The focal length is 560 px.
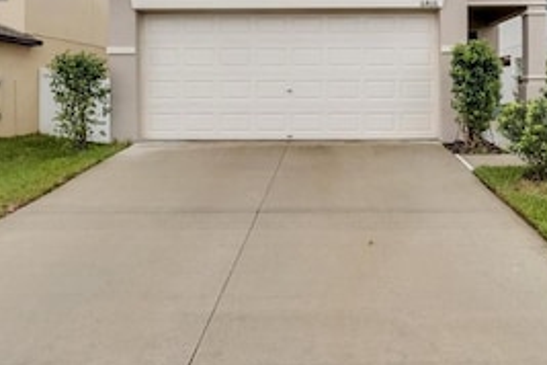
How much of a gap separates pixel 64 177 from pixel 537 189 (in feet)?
21.5

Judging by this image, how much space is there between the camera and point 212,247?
553 cm

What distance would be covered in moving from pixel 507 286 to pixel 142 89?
8338 mm

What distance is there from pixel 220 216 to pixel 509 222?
3.15m

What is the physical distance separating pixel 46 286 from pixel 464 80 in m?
7.32

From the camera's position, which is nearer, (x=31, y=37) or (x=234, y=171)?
(x=234, y=171)

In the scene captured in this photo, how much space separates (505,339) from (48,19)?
16689 mm

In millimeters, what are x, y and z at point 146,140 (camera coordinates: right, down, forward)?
(-2365, -879, 11085)

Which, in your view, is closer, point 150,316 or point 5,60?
point 150,316

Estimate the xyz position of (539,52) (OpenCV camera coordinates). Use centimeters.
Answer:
(616, -297, 1184)

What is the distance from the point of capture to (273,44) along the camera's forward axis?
34.5 ft

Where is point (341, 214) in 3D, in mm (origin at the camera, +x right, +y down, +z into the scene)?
(790, 325, 6310)

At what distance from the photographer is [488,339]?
3573 mm

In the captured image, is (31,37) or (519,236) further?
(31,37)

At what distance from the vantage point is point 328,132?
10.6 m

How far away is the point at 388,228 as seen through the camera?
227 inches

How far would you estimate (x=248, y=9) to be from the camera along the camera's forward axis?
408 inches

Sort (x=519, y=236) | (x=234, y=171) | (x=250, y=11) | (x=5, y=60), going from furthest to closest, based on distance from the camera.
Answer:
(x=5, y=60) > (x=250, y=11) > (x=234, y=171) > (x=519, y=236)

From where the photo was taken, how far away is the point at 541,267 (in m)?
4.62

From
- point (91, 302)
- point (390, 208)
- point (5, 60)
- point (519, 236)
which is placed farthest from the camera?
point (5, 60)

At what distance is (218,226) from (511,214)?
10.5ft

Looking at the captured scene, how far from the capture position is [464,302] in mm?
4092

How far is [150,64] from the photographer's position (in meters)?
10.9
